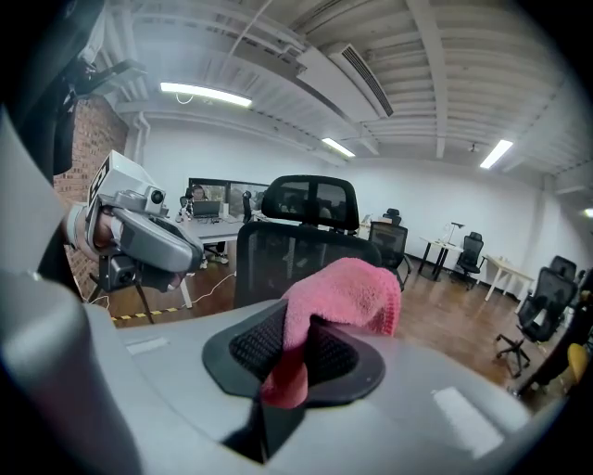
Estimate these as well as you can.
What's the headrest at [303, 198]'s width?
15.5 cm

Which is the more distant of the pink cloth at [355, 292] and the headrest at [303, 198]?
the headrest

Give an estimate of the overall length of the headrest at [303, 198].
30.7 cm

